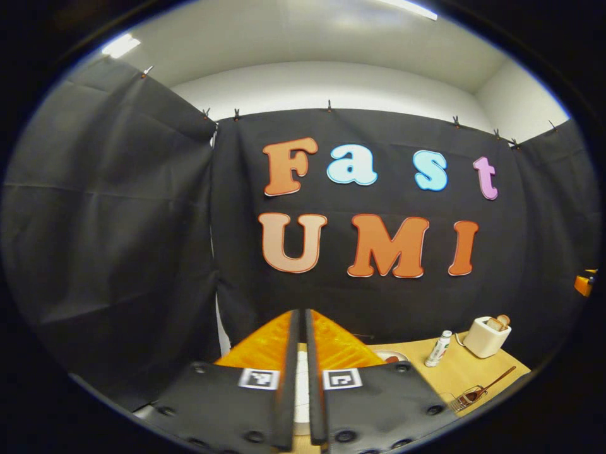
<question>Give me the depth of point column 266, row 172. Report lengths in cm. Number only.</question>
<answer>93.0</answer>
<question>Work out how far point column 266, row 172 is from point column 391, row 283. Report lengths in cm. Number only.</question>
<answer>80.8</answer>
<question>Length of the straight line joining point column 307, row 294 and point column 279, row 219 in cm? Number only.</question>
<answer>40.1</answer>
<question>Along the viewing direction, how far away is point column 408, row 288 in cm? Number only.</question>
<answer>74.3</answer>
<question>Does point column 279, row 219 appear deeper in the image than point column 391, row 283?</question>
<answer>yep</answer>
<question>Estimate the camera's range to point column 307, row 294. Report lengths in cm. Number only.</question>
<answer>85.7</answer>
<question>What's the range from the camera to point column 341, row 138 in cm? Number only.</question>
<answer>84.6</answer>
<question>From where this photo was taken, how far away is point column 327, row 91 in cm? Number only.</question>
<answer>88.6</answer>
